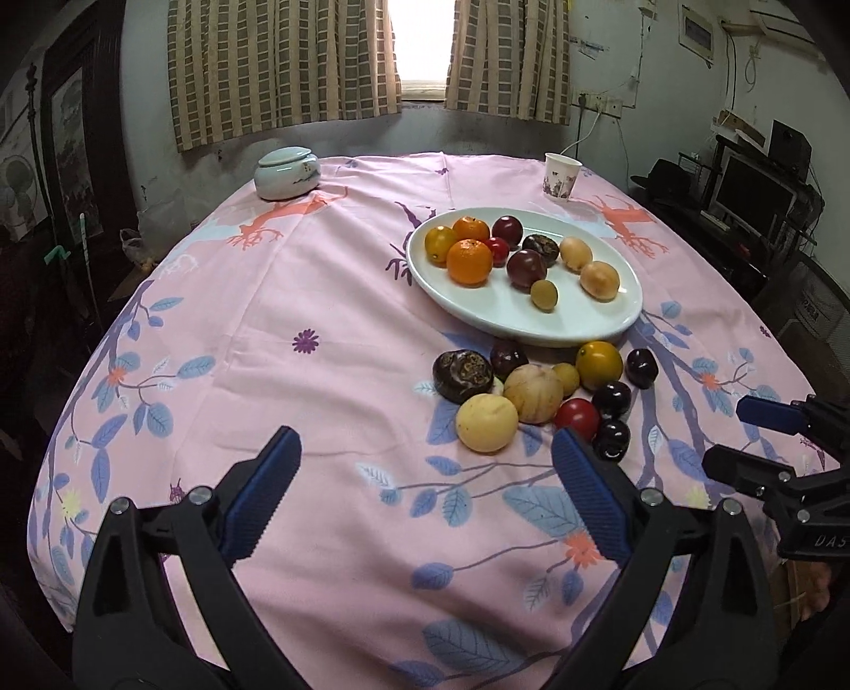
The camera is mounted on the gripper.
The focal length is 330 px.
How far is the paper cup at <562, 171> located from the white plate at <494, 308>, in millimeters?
Approximately 377 mm.

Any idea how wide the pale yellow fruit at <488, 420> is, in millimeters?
Approximately 38 mm.

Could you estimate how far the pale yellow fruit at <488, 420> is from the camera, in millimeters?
Approximately 184 mm.

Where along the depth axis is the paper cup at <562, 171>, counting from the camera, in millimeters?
Approximately 491 mm.

